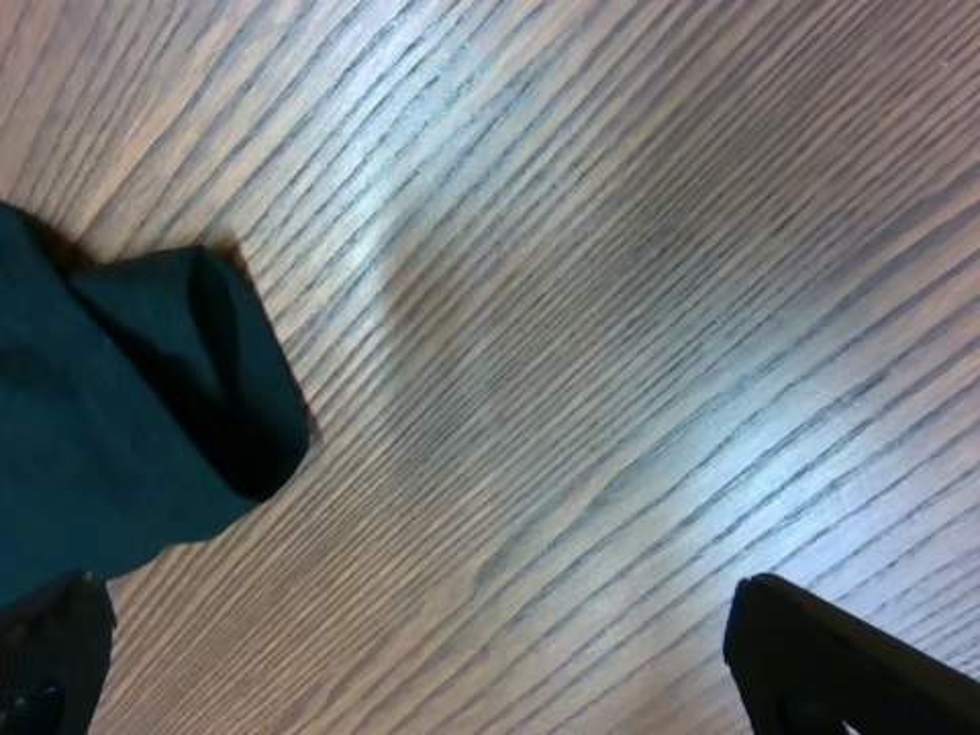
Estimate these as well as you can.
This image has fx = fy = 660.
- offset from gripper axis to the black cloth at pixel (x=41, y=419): left by 12.8 cm; down by 3.8 cm
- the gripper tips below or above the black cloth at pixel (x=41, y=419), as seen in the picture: below
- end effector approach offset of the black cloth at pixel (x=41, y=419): 12.1 cm
